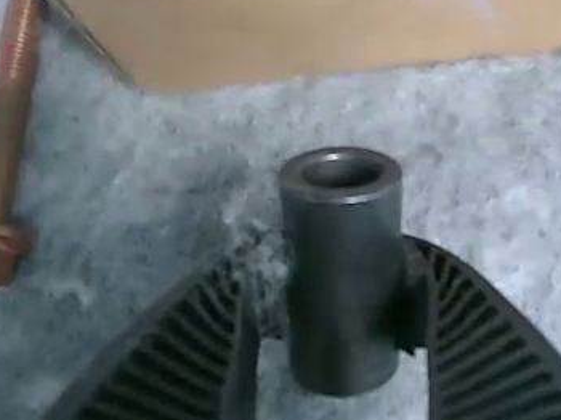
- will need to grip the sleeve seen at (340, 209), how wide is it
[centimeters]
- Approx. 1.8 centimeters
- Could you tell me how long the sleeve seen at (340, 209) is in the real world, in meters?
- Approx. 0.039 meters
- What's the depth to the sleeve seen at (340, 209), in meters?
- Approx. 0.101 meters
